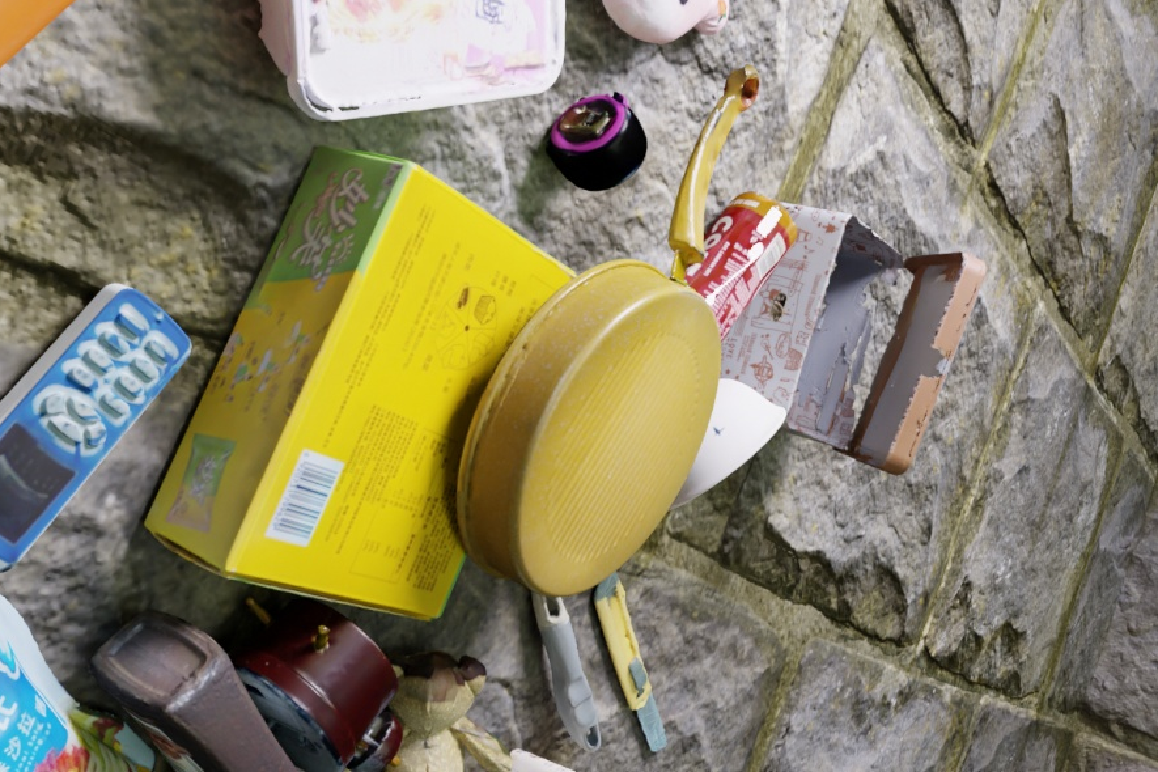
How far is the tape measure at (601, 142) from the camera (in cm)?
72.6
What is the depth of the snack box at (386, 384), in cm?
62.2
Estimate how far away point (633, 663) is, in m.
0.924
